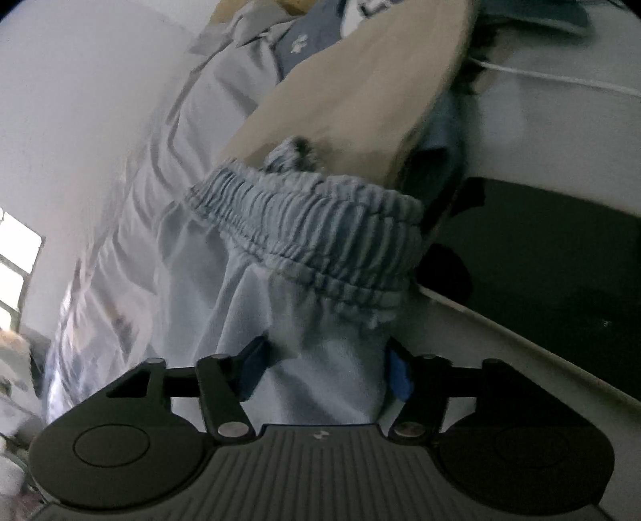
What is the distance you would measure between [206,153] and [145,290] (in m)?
0.36

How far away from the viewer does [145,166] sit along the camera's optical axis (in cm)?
73.5

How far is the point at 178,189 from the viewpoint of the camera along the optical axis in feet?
2.21

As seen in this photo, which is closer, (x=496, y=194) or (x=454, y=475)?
(x=454, y=475)

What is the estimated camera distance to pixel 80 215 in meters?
0.94

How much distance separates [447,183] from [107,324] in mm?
836

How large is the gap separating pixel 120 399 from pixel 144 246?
0.74 m

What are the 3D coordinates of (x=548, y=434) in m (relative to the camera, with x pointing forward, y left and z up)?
(0.046, -0.052, -0.037)

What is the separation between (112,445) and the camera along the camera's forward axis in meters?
0.04

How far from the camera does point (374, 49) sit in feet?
0.71

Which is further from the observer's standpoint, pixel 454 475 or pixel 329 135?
pixel 329 135

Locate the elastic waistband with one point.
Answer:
(305, 229)

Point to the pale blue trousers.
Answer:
[281, 281]

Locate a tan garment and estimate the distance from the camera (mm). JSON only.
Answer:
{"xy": [353, 92], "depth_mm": 220}

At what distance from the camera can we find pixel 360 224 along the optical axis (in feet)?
0.38

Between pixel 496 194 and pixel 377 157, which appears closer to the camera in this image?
pixel 496 194

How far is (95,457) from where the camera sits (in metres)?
0.04

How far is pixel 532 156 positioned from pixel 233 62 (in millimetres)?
749

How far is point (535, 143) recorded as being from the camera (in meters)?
0.14

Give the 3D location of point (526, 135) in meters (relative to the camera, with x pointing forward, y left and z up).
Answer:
(0.145, -0.132, 0.088)
